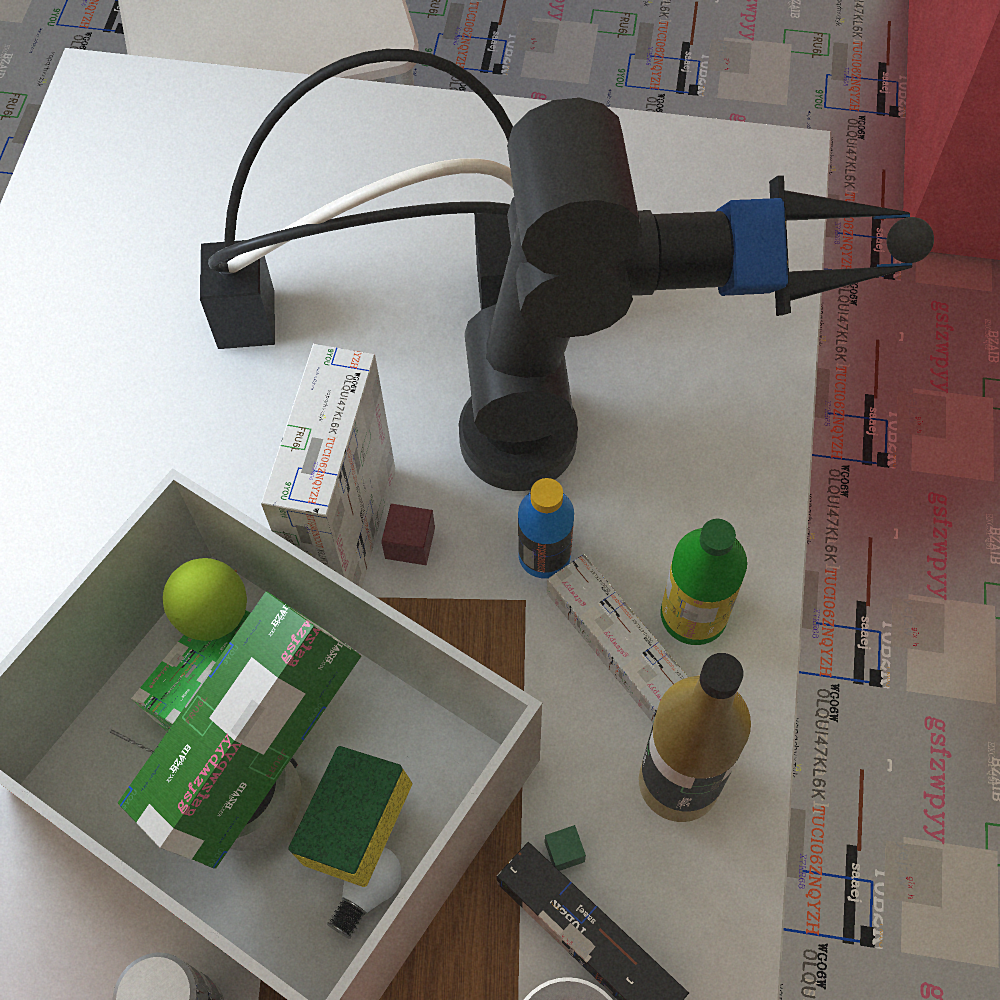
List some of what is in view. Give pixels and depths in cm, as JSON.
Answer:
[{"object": "block", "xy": [408, 534], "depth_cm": 131.2}]

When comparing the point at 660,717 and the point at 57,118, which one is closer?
the point at 660,717

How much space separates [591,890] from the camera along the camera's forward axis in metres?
1.196

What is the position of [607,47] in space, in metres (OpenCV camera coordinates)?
(0.215, -0.906, 2.663)

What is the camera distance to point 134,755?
4.120ft

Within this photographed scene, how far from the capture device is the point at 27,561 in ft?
4.437

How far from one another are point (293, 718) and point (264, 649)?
62mm

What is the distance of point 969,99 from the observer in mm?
2084

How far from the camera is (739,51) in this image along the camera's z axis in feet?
8.702

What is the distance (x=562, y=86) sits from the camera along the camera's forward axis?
261.7cm

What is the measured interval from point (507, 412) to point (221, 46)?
1100 mm

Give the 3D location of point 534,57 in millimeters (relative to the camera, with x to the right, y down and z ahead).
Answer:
(69, -883, 2653)

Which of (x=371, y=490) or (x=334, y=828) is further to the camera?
(x=371, y=490)

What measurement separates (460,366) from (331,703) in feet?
1.317

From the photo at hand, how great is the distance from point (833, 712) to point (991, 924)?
36.5 centimetres

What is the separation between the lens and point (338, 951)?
1.173 m

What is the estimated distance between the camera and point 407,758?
1251 mm

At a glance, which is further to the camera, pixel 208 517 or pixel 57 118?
pixel 57 118
